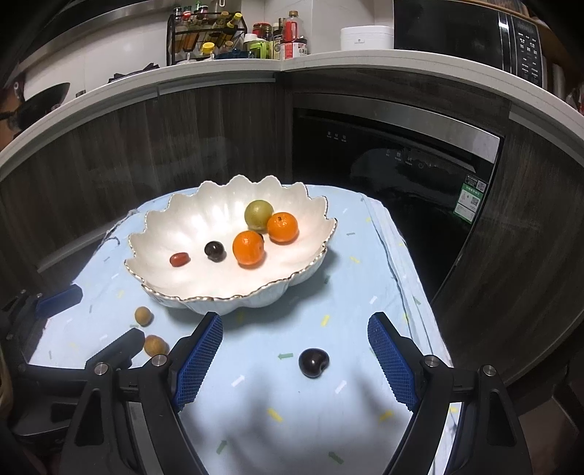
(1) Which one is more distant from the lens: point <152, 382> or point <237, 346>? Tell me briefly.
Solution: Between point <152, 382> and point <237, 346>, the object deeper in the scene is point <237, 346>.
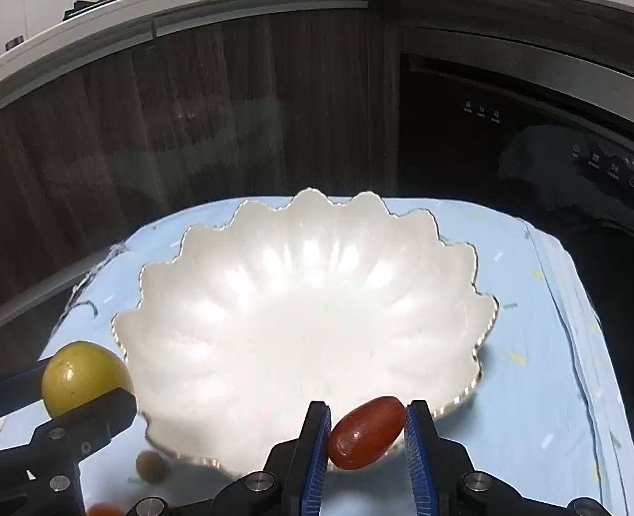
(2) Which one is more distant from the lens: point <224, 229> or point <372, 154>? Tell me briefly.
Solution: Between point <224, 229> and point <372, 154>, the object deeper in the scene is point <372, 154>.
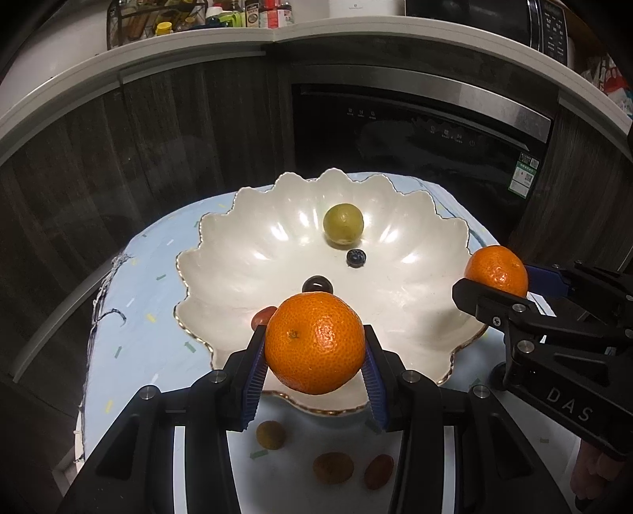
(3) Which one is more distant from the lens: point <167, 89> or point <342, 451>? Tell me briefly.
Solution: Between point <167, 89> and point <342, 451>, the object deeper in the scene is point <167, 89>.
